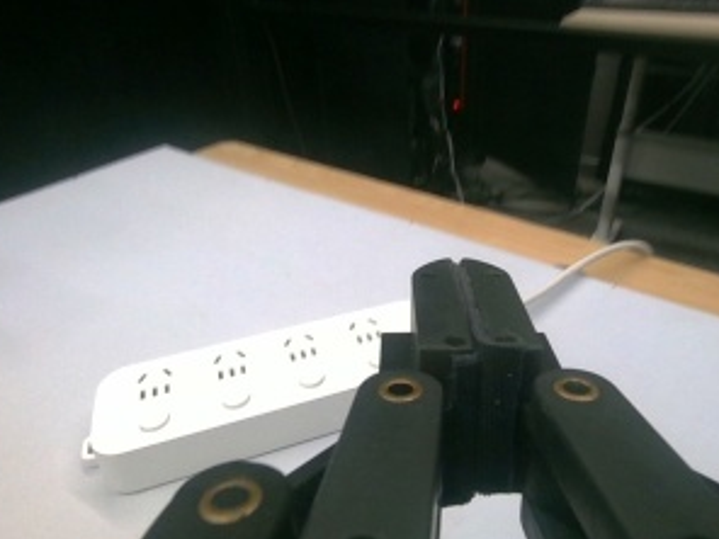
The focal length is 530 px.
[INFO] nearer item, point 273,307 vs point 358,91: point 273,307
[INFO] closer one (point 329,57, point 501,421): point 501,421
[INFO] point 695,297 vs point 460,411 closest: point 460,411
[INFO] depth to point 494,326: 3 inches
